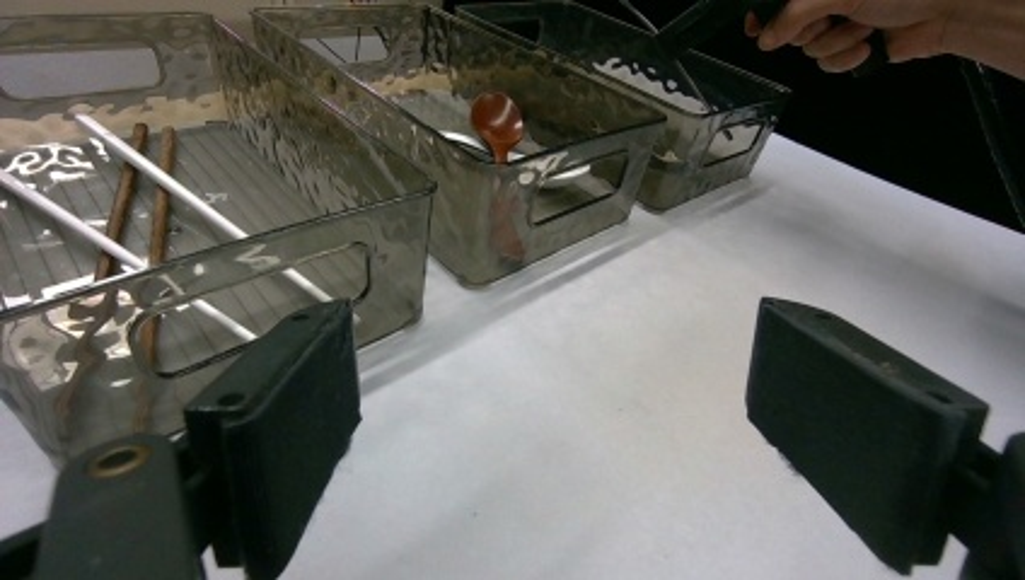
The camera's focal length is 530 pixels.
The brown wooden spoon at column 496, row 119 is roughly 3.7 cm across.
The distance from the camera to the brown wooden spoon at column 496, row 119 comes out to 38.5 cm.
